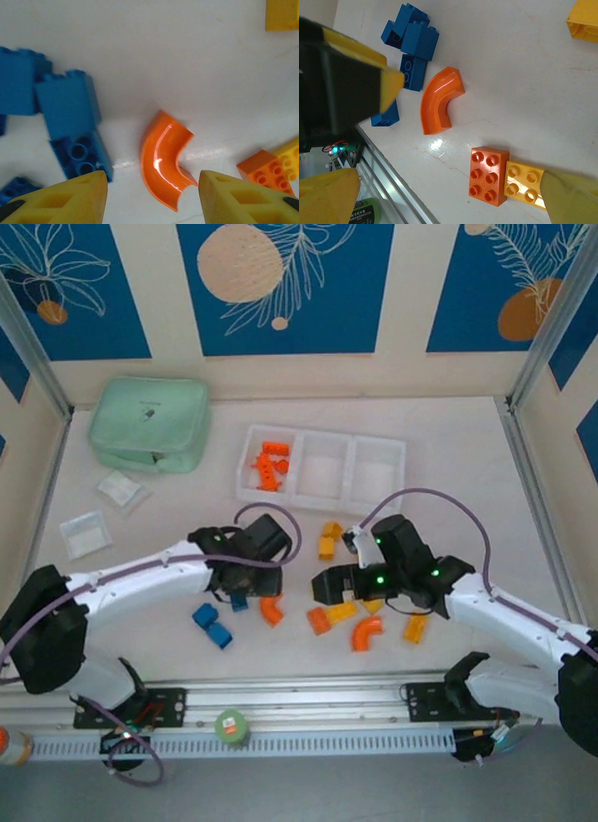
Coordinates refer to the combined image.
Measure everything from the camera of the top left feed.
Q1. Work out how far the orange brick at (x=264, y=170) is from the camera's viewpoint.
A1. The camera is 163 millimetres from the orange brick at (x=264, y=170).

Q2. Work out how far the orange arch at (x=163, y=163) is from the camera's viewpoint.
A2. The camera is 153 millimetres from the orange arch at (x=163, y=163).

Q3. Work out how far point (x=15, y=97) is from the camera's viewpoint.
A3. The camera is 117 millimetres from point (x=15, y=97).

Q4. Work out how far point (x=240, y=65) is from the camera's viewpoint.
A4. The camera is 164 millimetres from point (x=240, y=65).

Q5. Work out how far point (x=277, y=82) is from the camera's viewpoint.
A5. The camera is 171 millimetres from point (x=277, y=82).

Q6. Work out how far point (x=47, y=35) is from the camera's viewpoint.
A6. The camera is 141 millimetres from point (x=47, y=35).

